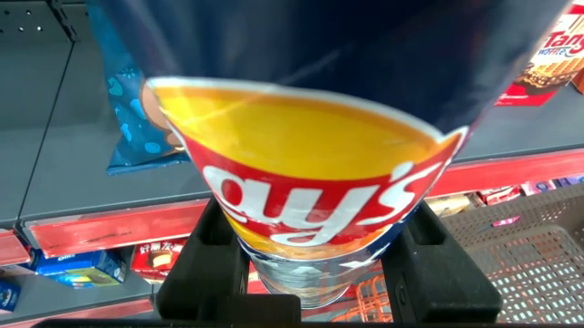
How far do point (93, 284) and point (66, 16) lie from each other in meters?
0.495

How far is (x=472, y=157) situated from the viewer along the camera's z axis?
359 mm

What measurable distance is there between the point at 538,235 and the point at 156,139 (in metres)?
0.545

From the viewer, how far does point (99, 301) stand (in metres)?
0.604

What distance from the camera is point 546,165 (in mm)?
398

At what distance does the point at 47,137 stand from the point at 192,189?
182 mm

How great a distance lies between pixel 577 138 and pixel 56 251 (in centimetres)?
63.3

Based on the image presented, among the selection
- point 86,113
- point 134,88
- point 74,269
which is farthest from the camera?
point 74,269

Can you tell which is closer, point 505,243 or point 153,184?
point 153,184

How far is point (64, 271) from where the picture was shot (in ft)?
1.699

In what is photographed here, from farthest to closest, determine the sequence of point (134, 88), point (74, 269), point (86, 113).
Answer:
point (74, 269) → point (86, 113) → point (134, 88)

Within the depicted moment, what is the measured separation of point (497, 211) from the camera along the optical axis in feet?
1.323

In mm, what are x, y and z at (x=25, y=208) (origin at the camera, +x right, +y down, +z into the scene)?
(-254, 41, 288)

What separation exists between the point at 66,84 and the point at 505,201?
0.599 meters

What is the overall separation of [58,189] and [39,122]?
102 millimetres

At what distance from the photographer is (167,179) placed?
1.014 ft

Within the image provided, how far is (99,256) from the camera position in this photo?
1.741ft

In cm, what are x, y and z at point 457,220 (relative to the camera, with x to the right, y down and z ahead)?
(22.3, 7.4, 39.1)

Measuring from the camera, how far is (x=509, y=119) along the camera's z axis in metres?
0.400

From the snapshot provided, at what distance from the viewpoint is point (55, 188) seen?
0.984ft

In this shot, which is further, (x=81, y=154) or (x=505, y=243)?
(x=505, y=243)

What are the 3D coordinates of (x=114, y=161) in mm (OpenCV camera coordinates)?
(-181, -4, 310)

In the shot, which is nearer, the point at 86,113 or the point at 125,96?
the point at 125,96
